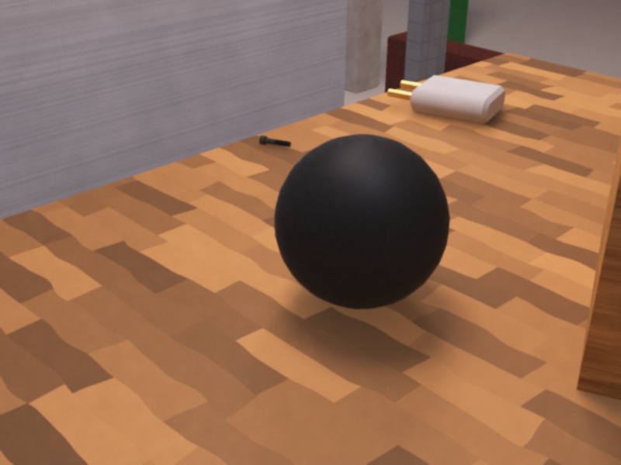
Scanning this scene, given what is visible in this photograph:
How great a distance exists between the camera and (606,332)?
23.9 centimetres

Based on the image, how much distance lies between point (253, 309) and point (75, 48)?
12.41 inches

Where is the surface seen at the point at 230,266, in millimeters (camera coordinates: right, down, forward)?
(-31, 13, 315)

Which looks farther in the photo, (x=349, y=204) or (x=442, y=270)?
(x=442, y=270)

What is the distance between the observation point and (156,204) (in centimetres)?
36.2

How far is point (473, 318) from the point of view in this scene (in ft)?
0.937

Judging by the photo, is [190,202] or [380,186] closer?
[380,186]

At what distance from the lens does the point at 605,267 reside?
0.230 meters

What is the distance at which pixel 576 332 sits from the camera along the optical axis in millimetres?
279

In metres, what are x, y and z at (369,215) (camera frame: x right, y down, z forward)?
(0.018, -0.005, 0.253)

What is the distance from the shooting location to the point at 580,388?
25.0cm

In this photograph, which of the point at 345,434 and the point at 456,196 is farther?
the point at 456,196

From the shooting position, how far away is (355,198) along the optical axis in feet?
0.834

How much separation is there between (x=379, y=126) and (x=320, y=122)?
0.033 m

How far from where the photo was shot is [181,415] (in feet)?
0.783

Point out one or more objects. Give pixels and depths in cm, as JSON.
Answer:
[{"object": "ball", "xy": [362, 222], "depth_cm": 25.3}]

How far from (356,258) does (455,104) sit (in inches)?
8.82

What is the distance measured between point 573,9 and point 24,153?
3.616m
